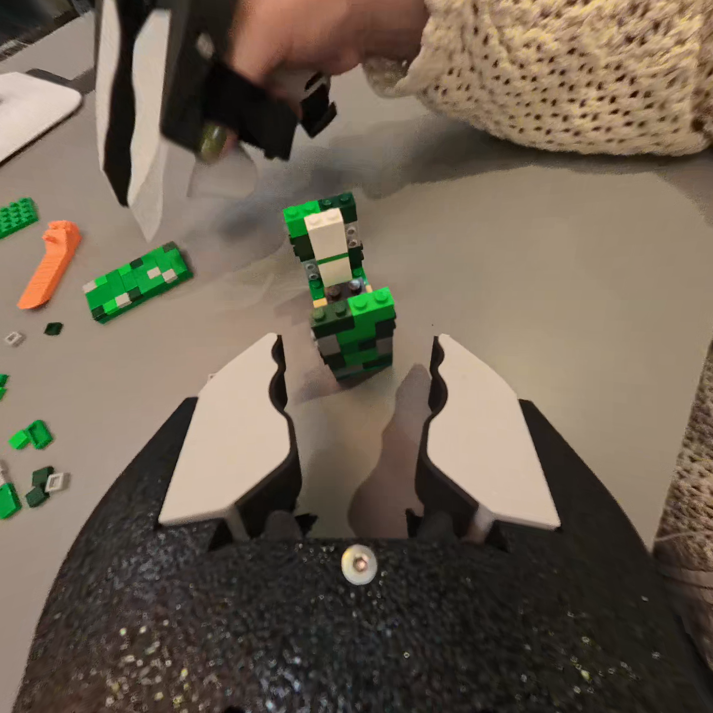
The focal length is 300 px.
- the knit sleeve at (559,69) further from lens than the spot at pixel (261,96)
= Yep
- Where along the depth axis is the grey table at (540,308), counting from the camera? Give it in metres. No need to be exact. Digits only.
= 0.17
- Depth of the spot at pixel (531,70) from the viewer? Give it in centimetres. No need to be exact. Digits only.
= 17
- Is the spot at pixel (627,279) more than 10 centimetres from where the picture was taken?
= Yep
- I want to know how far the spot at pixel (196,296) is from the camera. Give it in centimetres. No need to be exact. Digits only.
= 19
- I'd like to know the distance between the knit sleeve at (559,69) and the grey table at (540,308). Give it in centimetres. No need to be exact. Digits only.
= 13
